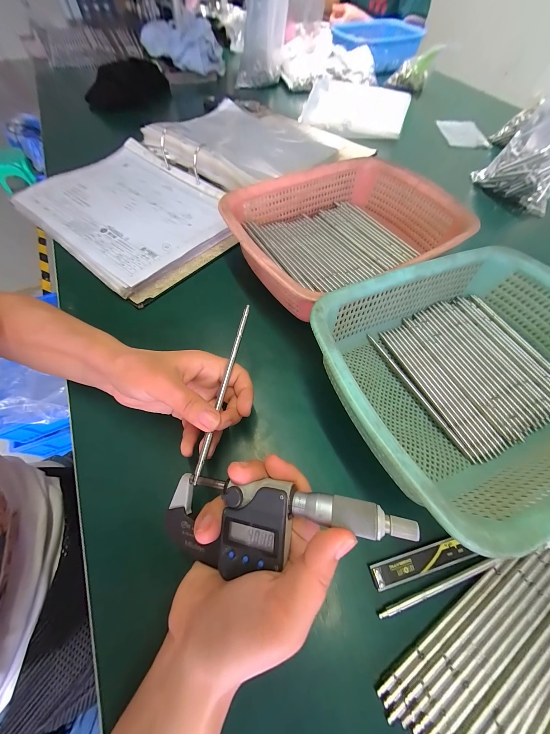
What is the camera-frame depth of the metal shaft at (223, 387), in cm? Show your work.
Opposite edges: (246, 305), (193, 486)
Actual size across the line of sight ≈ 16.3 cm
Apparent size = √((246 − 193)² + (486 − 305)²) = 189 px
Focal length ≈ 240 px
Depth = focal length × actual size ÷ apparent size = 240 × 16.3 ÷ 189 = 20.7 cm
